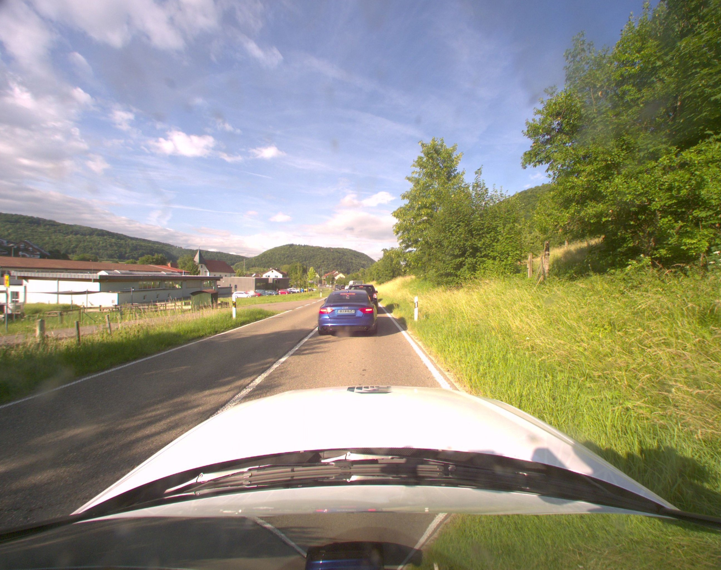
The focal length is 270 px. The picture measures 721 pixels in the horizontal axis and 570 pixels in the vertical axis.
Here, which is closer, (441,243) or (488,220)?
(488,220)

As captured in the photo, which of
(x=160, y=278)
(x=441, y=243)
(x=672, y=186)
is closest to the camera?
(x=672, y=186)

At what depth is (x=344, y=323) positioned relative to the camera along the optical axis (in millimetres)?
7520

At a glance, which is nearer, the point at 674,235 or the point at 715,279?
the point at 715,279

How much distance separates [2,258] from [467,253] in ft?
262

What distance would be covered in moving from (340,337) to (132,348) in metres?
4.83

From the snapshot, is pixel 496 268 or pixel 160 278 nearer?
pixel 496 268

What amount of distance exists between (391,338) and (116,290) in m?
57.3

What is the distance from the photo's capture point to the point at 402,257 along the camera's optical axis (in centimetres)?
2710

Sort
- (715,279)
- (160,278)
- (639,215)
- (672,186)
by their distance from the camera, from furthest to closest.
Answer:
(160,278) → (639,215) → (672,186) → (715,279)

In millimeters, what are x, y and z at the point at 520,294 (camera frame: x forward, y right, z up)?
(9153, 5263, -359)

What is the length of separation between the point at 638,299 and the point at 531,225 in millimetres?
3029

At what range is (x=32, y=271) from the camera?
1898 inches

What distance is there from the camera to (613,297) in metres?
6.77

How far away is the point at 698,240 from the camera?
6.42 meters

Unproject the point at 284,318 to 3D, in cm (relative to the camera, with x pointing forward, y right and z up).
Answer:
(1275, -382, -162)

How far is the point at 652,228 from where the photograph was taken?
669 centimetres

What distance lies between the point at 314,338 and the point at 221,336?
297cm

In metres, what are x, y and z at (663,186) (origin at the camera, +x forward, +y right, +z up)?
(5.14, 5.68, 1.82)

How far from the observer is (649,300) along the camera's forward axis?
5.16 metres

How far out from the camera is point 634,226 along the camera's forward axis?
278 inches

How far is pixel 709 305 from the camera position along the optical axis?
13.4 ft

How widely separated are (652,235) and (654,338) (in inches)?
148
